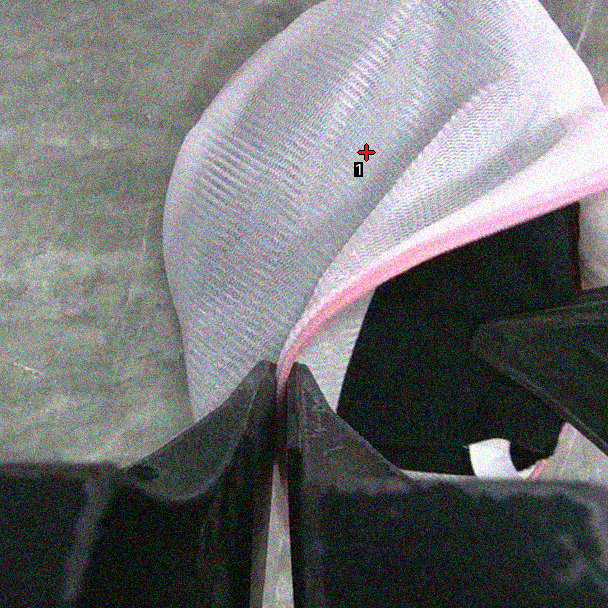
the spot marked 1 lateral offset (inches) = 0.9 to the right
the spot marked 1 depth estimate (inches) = 6.3
